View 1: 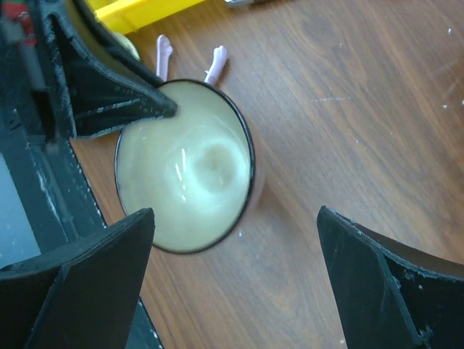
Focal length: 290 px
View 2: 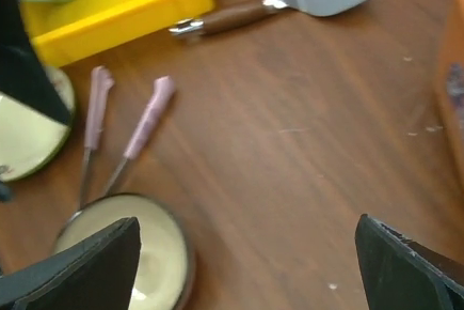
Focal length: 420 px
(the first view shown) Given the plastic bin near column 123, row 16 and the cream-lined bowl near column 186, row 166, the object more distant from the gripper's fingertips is the plastic bin.
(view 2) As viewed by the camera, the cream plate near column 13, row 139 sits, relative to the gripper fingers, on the left.
